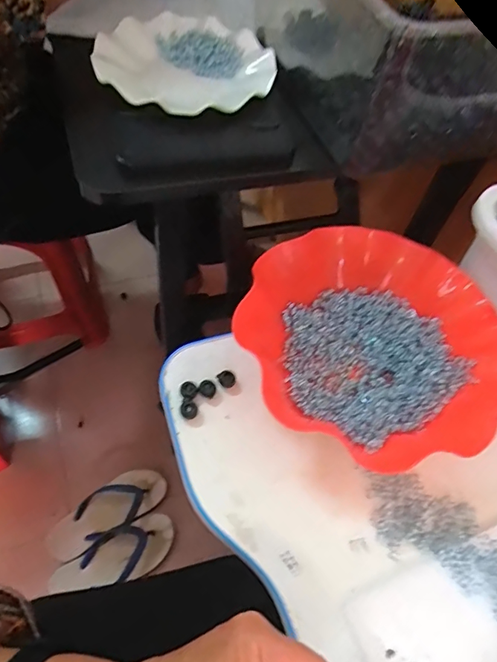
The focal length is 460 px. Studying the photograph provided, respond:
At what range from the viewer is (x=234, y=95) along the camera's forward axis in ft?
1.562

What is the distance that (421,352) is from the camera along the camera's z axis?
1.381ft

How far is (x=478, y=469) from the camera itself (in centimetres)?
39.3

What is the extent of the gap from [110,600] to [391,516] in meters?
0.301

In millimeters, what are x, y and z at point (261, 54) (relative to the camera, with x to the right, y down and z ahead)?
(15, -306, 503)

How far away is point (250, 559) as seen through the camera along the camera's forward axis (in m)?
0.339

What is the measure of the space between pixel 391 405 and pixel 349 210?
0.335 m

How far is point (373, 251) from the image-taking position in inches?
17.84

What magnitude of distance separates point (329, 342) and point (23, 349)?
2.850 ft

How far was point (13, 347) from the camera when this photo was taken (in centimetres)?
104.1

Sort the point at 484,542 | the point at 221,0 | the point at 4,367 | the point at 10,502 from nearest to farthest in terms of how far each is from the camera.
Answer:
the point at 484,542, the point at 221,0, the point at 10,502, the point at 4,367

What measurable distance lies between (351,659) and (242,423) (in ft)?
0.595

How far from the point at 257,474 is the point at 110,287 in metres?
0.972

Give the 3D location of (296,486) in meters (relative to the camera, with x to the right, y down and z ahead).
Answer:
(0.038, 0.125, 0.371)

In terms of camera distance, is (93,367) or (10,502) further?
(93,367)

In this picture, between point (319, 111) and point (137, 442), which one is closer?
point (319, 111)

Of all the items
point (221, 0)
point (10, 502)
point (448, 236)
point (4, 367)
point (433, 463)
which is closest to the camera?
point (433, 463)

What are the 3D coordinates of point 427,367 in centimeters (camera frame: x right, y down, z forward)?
(15.8, 3.3, 40.8)

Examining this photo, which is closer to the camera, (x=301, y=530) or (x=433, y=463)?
(x=301, y=530)

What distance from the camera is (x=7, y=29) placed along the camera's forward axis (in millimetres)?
403

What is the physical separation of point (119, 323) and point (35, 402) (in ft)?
0.900

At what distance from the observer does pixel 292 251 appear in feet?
1.407

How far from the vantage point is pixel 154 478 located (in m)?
0.970
